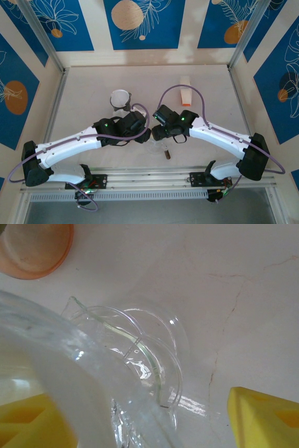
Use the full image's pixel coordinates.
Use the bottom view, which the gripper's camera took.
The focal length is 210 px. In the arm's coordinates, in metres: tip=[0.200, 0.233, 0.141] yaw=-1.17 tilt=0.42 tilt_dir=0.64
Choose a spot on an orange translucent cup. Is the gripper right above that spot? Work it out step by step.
Orange translucent cup: pixel (35, 239)
Going straight down, the gripper lands at: (168, 346)
Error right in the picture ≈ -0.143 m
Error up in the picture ≈ 0.114 m
Picture right, in the arm's axes = (cos(yaw), sin(yaw)) = (cos(-1.17), sin(-1.17)) = (0.390, -0.921)
Picture up, in the arm's axes = (-sin(yaw), cos(yaw)) = (0.921, 0.390)
Move = error right × picture right + error up × picture up = -0.143 × (0.390, -0.921) + 0.114 × (0.921, 0.390) = (0.049, 0.176) m
New position = tip + move = (0.200, 0.233) + (0.049, 0.176) = (0.249, 0.409) m
Length of the move = √(0.049² + 0.176²) = 0.183 m
Lined up (within 0.02 m)? 0.183 ≥ 0.02, so no
